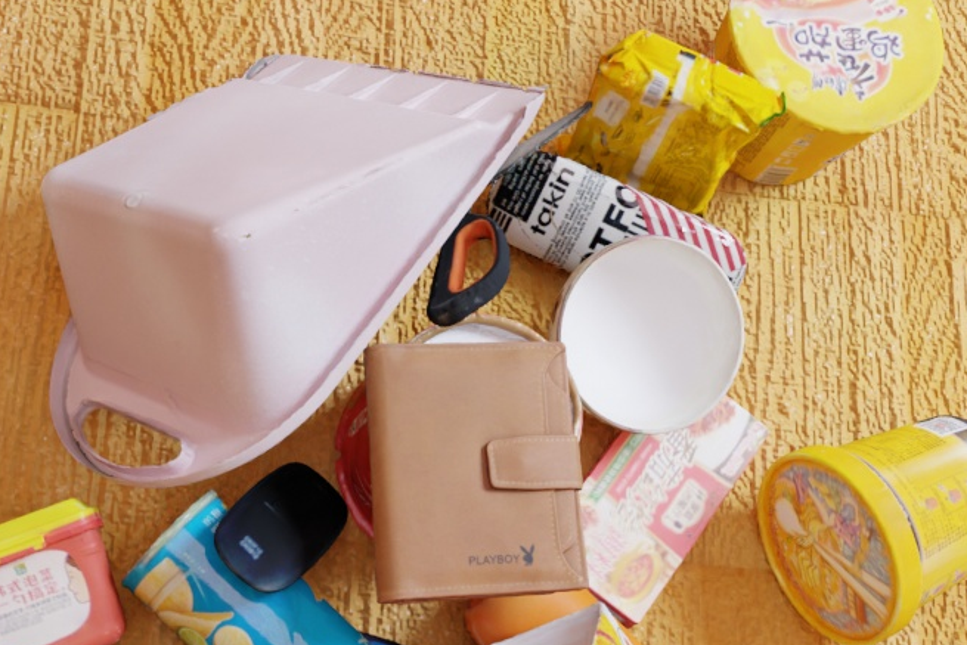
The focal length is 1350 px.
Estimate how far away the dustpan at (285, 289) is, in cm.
75.0
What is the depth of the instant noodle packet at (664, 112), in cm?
82.1
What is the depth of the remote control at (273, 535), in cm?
72.4
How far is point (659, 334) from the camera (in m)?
0.761
